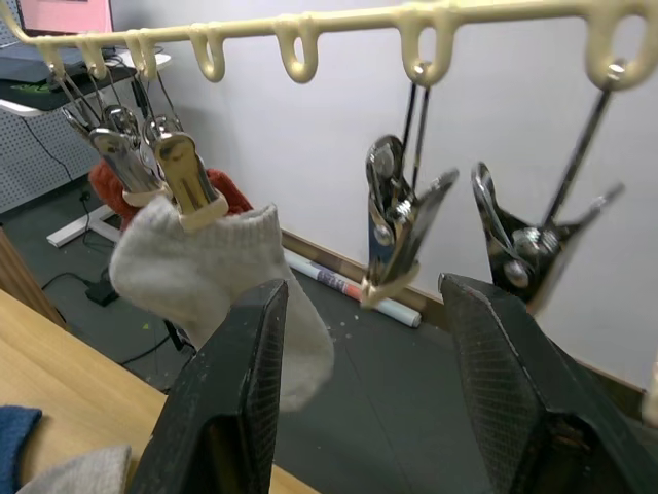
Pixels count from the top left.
Looking through the camera, pixel (337, 283) is about 128.6 cm away.
Of pixel (516, 392) and pixel (94, 446), the camera is farther from pixel (94, 446).
Measured in 3D, the distance from pixel (78, 416) to pixel (337, 283) is 101.3 cm.
The estimated depth of pixel (78, 416) from the camera is 29.5 cm.
For pixel (93, 449) versus pixel (23, 323), closer to the camera is pixel (93, 449).
Pixel (406, 316) has a depth from the camera of 117.9 cm.
